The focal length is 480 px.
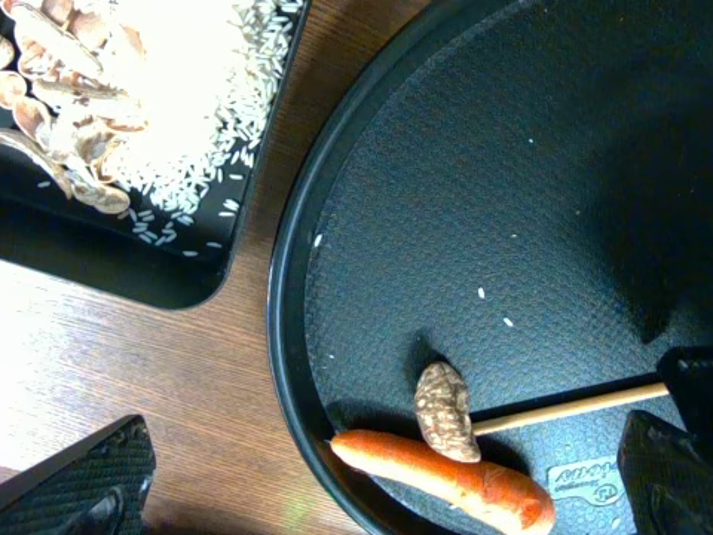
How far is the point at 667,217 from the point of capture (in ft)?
0.767

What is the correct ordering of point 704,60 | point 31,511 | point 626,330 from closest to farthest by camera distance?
1. point 31,511
2. point 704,60
3. point 626,330

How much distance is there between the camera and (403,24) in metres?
0.210

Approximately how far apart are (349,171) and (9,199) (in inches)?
6.22

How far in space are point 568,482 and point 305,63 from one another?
0.914 ft

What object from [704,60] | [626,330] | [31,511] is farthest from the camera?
[626,330]

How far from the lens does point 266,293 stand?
0.825ft

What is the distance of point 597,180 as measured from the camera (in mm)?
228

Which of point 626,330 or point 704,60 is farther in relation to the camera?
point 626,330

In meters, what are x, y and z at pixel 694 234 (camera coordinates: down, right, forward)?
(-0.017, 0.175, 0.236)

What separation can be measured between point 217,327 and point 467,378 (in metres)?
0.137

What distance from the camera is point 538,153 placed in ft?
0.736

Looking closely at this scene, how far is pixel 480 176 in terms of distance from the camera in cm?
22.8

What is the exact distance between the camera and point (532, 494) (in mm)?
261

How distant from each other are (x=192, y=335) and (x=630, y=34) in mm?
257

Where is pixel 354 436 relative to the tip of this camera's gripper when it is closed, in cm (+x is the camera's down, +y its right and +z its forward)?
(5.8, -0.7, 16.7)

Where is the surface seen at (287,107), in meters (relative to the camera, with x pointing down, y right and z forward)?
(-0.073, -0.031, 0.222)

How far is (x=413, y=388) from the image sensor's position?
0.266 meters

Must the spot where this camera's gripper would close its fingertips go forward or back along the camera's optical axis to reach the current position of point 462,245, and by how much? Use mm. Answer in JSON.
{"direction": "forward", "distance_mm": 144}

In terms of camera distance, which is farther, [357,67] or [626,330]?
[626,330]

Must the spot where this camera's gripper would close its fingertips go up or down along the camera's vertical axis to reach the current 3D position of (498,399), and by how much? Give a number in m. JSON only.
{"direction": "down", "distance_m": 0.041}

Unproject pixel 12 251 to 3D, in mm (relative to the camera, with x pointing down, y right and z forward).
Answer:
(-6, -141, 207)

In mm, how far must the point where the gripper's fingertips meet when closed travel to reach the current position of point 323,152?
144

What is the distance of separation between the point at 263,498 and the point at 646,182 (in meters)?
0.278

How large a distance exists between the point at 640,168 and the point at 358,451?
0.204m

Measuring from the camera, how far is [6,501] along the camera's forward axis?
6.6 cm
